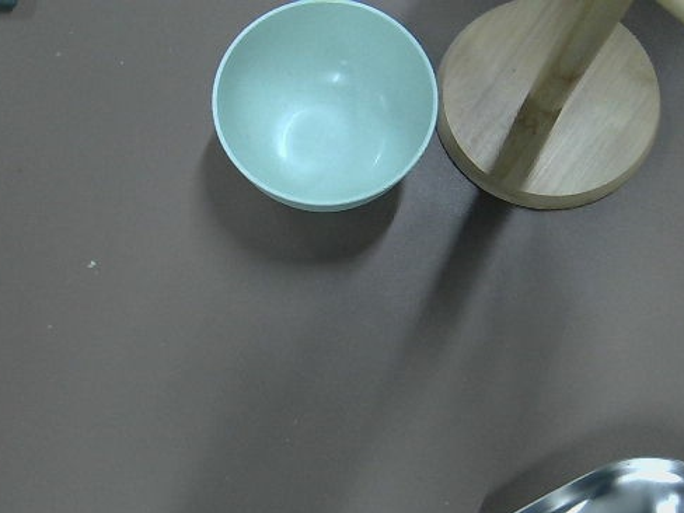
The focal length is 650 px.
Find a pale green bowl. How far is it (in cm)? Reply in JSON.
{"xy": [325, 87], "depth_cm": 43.3}
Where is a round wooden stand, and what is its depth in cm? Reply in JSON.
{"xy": [550, 98], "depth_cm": 41.5}
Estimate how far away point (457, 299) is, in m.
0.421
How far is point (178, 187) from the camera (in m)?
0.439
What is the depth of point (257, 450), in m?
0.406
